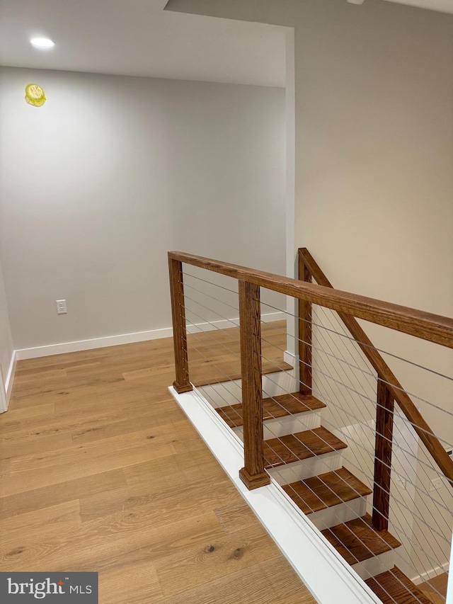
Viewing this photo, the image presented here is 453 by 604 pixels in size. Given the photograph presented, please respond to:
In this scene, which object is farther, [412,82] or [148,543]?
[412,82]

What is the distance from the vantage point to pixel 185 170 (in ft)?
12.5

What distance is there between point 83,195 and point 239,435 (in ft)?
7.46

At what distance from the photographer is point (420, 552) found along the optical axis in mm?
3543

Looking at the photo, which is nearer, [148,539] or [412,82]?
[148,539]

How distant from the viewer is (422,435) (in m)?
2.09

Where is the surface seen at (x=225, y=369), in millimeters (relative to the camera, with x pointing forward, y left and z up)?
(3125, 8, -492)

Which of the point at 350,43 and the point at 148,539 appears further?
the point at 350,43

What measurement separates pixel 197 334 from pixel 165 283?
0.56 m

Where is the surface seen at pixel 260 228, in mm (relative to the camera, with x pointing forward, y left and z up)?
(4164, -331, 710)

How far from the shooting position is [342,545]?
215 centimetres

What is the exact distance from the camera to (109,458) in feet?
6.90

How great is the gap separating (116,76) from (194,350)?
2.31m

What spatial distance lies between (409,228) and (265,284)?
6.97 ft

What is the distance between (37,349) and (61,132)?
177cm

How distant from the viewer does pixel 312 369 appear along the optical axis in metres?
2.96

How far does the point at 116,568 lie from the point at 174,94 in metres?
3.44

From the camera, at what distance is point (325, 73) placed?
274 centimetres

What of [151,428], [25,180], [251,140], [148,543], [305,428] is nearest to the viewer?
[148,543]

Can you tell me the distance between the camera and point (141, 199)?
372 centimetres

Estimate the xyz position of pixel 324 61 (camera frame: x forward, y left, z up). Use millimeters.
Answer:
(2721, -618, 1516)

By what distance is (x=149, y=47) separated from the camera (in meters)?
2.87

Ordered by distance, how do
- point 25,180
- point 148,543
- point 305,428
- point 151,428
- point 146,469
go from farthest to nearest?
point 25,180
point 305,428
point 151,428
point 146,469
point 148,543
